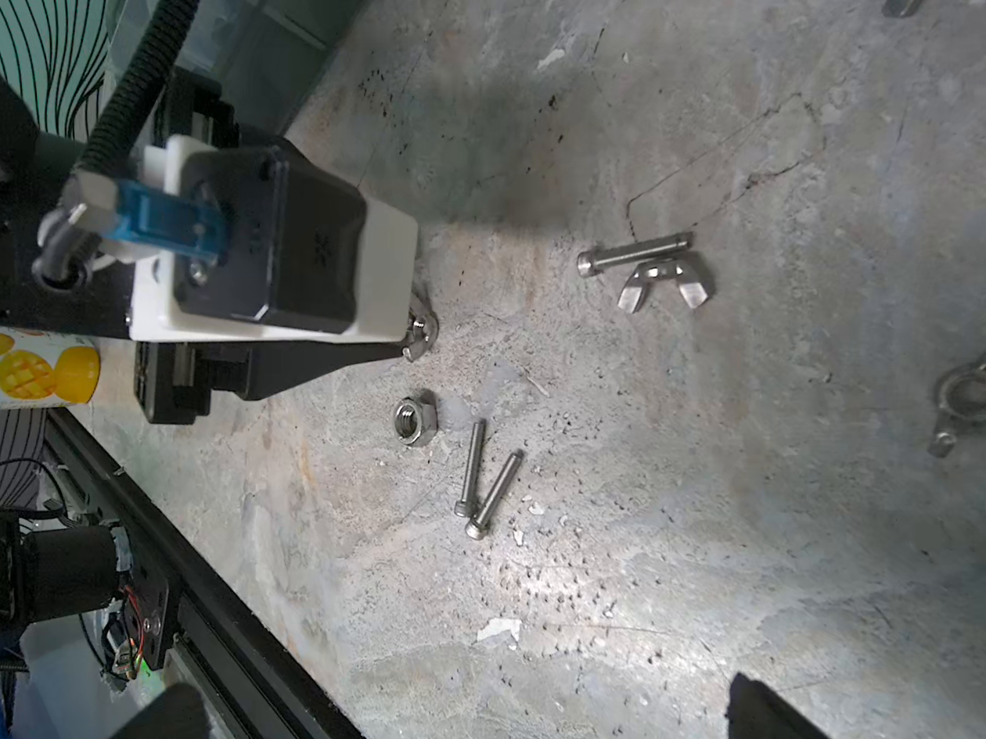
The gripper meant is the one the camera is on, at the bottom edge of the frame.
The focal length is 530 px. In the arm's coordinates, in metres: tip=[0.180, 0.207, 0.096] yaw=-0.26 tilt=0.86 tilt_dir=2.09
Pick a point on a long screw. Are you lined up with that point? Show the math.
Long screw: at (478, 523)
Going straight down, the gripper lands at: (645, 611)
Error right in the image ≈ -0.062 m
Error up in the image ≈ 0.023 m
Image right, in the arm's axes = (cos(yaw), sin(yaw)) = (cos(-0.26), sin(-0.26)) = (0.966, -0.257)
Image up, in the arm's axes = (-sin(yaw), cos(yaw)) = (0.257, 0.966)
Move = error right · image right + error up · image up = -0.062 · (0.966, -0.257) + 0.023 · (0.257, 0.966) = (-0.054, 0.038) m
Goal = tip + move = (0.180, 0.207) + (-0.054, 0.038) = (0.126, 0.245) m
Distance to move = √((-0.054)² + 0.038²) = 0.066 m
Lined up (within 0.02 m)? 0.066 ≥ 0.02, so no
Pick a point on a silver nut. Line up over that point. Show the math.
Silver nut: at (416, 419)
Going straight down, the gripper lands at: (645, 611)
Error right in the image ≈ -0.097 m
Error up in the image ≈ 0.063 m
Image right, in the arm's axes = (cos(yaw), sin(yaw)) = (cos(-0.26), sin(-0.26)) = (0.966, -0.257)
Image up, in the arm's axes = (-sin(yaw), cos(yaw)) = (0.257, 0.966)
Move = error right · image right + error up · image up = -0.097 · (0.966, -0.257) + 0.063 · (0.257, 0.966) = (-0.078, 0.086) m
Goal = tip + move = (0.180, 0.207) + (-0.078, 0.086) = (0.102, 0.293) m
Distance to move = √((-0.078)² + 0.086²) = 0.116 m
Lined up to begin with (within 0.02 m)? 0.116 ≥ 0.02, so no
